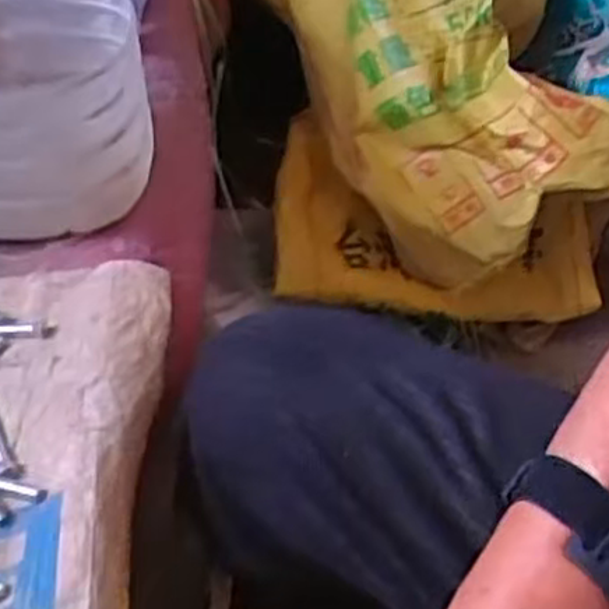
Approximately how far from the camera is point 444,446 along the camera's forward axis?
1.587ft

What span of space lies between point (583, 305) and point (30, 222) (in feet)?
2.17

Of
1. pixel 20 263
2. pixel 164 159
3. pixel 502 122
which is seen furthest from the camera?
pixel 502 122

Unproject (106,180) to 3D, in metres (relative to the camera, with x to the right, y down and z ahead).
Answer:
(-0.123, -0.078, 0.613)

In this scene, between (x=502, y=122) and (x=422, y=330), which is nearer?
(x=502, y=122)

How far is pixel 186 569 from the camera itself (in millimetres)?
671

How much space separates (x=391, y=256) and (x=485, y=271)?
0.11 meters

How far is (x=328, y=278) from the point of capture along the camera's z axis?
1009 mm

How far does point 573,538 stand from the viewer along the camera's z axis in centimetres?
36.4

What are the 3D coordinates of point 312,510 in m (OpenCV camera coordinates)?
(0.005, 0.102, 0.495)

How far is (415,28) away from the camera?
946 millimetres

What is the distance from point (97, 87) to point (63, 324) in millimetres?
138

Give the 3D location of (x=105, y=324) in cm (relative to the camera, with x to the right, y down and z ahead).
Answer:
(-11.4, 1.1, 57.4)

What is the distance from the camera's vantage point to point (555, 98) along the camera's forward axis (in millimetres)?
897

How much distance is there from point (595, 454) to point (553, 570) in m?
0.05

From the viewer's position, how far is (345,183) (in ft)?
3.39

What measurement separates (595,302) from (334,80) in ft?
1.26

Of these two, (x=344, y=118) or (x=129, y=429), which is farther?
(x=344, y=118)

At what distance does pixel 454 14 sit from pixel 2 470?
2.091 feet

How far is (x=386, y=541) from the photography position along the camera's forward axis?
47.6cm

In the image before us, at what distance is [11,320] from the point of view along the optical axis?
1.906ft

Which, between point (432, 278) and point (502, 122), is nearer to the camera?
point (502, 122)

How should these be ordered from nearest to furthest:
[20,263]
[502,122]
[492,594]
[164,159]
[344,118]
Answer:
1. [492,594]
2. [20,263]
3. [164,159]
4. [502,122]
5. [344,118]
